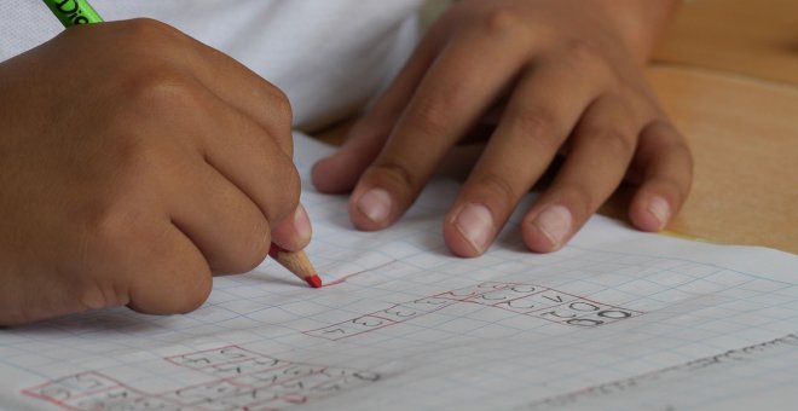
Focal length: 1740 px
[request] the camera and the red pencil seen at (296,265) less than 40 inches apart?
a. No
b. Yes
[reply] b.
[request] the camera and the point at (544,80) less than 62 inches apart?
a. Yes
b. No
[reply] a.
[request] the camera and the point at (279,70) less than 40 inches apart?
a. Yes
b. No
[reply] a.
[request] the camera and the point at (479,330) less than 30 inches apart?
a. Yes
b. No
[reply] a.
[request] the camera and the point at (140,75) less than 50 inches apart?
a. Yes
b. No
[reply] a.
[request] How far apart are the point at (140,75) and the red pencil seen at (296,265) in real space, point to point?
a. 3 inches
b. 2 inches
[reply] a.
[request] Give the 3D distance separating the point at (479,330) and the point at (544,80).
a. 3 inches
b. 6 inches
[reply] b.
